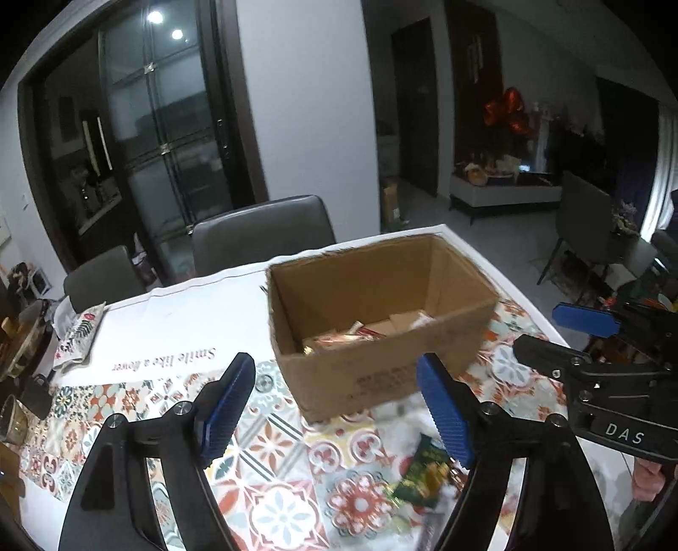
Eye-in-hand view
nearer item, the spot at pixel (433, 223) vs the spot at pixel (536, 386):
spot at pixel (536, 386)
the spot at pixel (406, 190) observed depth (millimeters):
2932
the spot at pixel (299, 273) to the spot at pixel (433, 223) straight line (millimeters):
2174
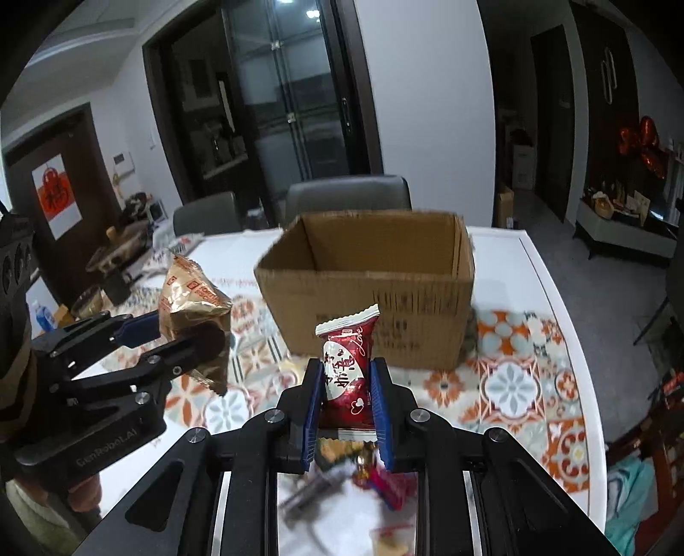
nearer item, the spot at pixel (535, 370) vs the spot at pixel (349, 167):
spot at pixel (535, 370)
the spot at pixel (219, 257) observed depth (millimeters):
694
the spot at pixel (193, 188) to the spot at pixel (163, 143) straight line (millimeters):
482
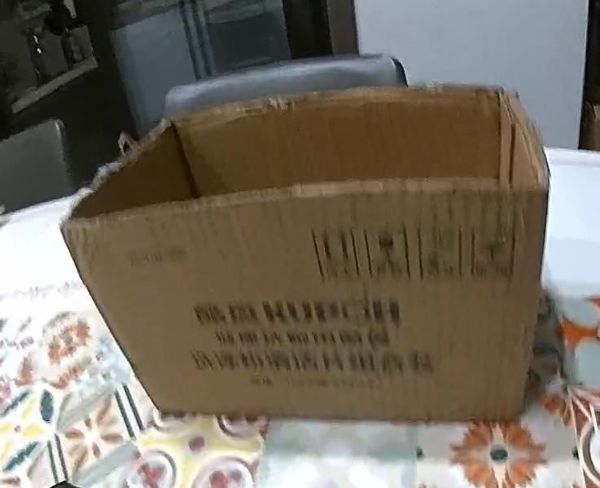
nearer item, the spot at pixel (247, 117) vs the spot at pixel (57, 101):
spot at pixel (247, 117)
the spot at pixel (544, 330) observed depth (millimeters):
311
the spot at pixel (57, 101) to the spot at pixel (247, 117) straight line (millimeters):
2283
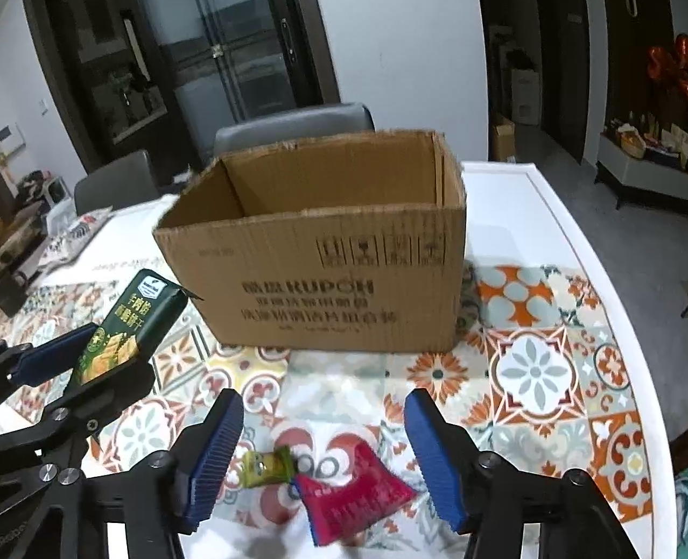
nearer item, the spot at pixel (130, 84) vs the spot at pixel (455, 512):
spot at pixel (455, 512)
the spot at pixel (370, 323) observed depth (millimeters):
264
the spot at pixel (461, 494) to the spot at pixel (370, 323) straight line (millimeters):
200
